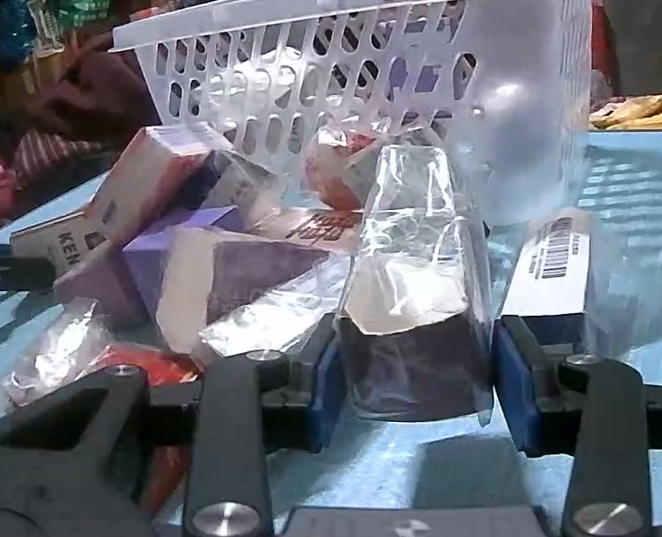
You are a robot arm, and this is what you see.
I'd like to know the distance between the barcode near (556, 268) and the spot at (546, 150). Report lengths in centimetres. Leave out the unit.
11.2
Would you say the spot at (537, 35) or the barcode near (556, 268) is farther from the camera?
spot at (537, 35)
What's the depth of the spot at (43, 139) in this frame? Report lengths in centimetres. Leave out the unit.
116.1
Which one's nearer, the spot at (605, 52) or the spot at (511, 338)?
spot at (511, 338)
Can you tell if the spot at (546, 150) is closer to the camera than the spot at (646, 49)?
Yes
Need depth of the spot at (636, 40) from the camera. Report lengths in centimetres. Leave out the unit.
229.4
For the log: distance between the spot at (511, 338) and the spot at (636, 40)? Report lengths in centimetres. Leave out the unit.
264.4
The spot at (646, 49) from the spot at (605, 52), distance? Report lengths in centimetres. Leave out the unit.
19.5
